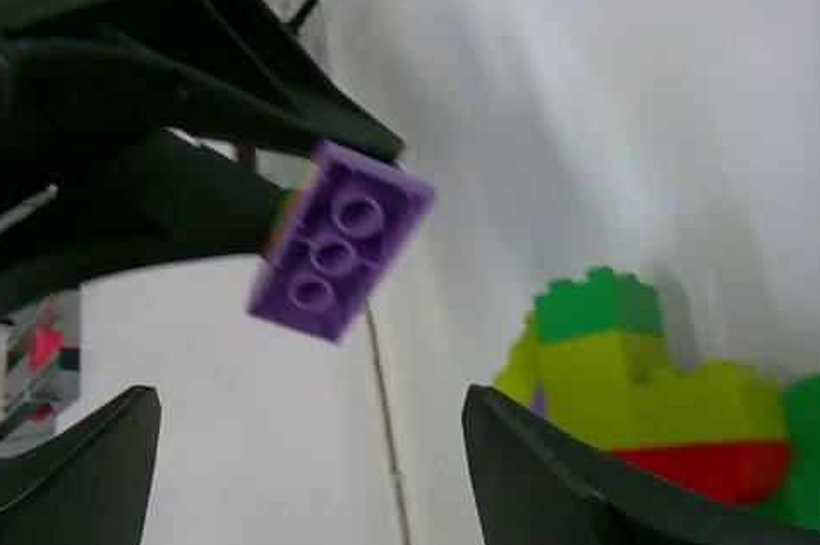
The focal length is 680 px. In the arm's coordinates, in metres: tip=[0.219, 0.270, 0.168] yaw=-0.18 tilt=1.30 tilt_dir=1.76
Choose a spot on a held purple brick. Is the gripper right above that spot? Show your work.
Held purple brick: pixel (340, 240)
Going straight down, the gripper lands at: (602, 426)
Error right in the image ≈ -0.016 m
Error up in the image ≈ 0.047 m
Image right, in the arm's axes = (cos(yaw), sin(yaw)) = (cos(-0.18), sin(-0.18)) = (0.984, -0.179)
Image up, in the arm's axes = (-sin(yaw), cos(yaw)) = (0.179, 0.984)
Move = error right × image right + error up × image up = -0.016 × (0.984, -0.179) + 0.047 × (0.179, 0.984) = (-0.007, 0.049) m
Target = tip + move = (0.219, 0.270) + (-0.007, 0.049) = (0.212, 0.319) m
Length of the move = √((-0.007)² + 0.049²) = 0.049 m
Lined up (within 0.02 m)? 0.049 ≥ 0.02, so no
